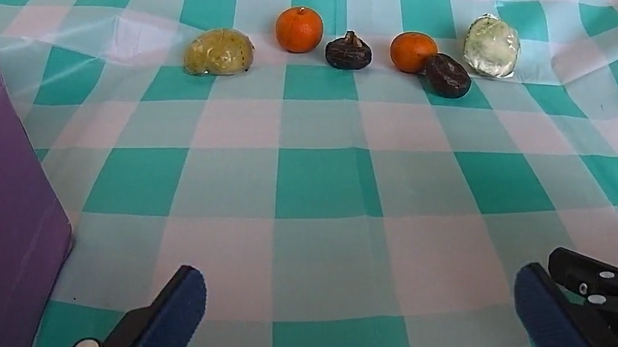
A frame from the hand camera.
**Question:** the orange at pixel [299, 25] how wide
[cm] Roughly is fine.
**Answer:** 4

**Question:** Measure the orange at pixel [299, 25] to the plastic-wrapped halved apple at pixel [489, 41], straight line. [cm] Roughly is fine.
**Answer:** 18

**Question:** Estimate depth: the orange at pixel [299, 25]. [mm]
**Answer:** 314

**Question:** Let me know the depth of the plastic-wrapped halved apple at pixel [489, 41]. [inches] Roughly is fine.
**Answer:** 13

